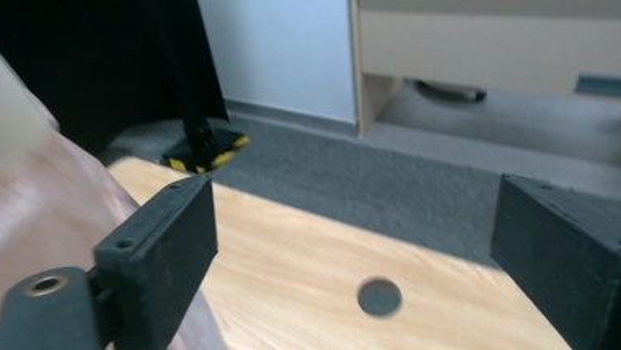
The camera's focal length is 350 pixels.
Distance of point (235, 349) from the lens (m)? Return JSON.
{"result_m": 0.4}

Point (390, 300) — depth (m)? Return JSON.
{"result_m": 0.4}

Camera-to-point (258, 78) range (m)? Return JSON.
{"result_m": 1.8}

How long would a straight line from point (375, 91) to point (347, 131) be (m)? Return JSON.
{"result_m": 0.2}

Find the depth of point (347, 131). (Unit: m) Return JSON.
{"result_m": 1.7}

